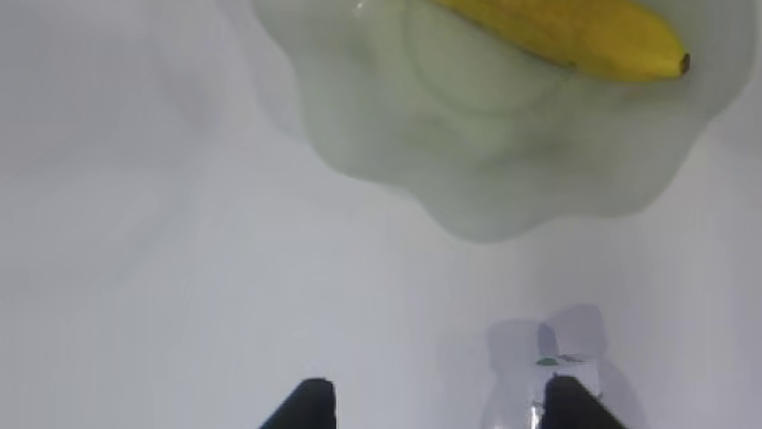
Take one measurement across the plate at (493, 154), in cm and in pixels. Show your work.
Actual size ≈ 22.5 cm
Opposite edges: (299, 97), (735, 97)
Apparent size = 735 − 299 = 436 px
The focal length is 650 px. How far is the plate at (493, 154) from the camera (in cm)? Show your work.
Depth = focal length × actual size ÷ apparent size = 650 × 22.5 ÷ 436 = 33.5 cm
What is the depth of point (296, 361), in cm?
33.7
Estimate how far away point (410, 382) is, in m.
0.339
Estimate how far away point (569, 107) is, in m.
0.339
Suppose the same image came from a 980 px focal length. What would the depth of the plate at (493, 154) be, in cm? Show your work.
Depth = focal length × actual size ÷ apparent size = 980 × 22.5 ÷ 436 = 50.6 cm
